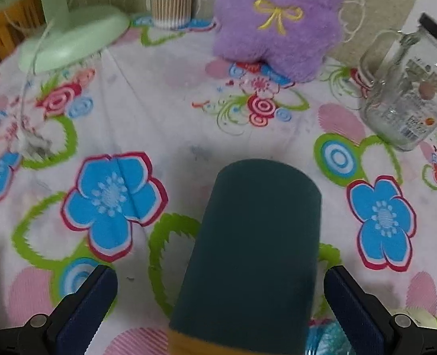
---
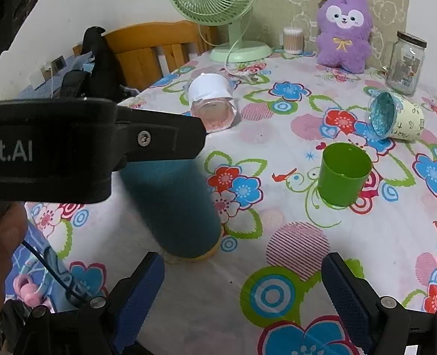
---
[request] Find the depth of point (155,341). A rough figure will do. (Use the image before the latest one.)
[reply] 117mm
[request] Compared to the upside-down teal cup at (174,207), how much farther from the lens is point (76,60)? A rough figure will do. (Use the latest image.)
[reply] 753mm
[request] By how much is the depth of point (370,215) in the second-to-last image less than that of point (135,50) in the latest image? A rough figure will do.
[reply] 651mm
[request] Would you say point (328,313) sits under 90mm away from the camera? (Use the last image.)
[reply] no
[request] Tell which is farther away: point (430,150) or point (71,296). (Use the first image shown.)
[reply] point (430,150)
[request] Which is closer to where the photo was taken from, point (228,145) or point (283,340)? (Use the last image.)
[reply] point (283,340)
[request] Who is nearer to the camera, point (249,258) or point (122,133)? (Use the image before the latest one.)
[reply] point (249,258)
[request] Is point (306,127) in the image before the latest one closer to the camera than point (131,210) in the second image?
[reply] yes
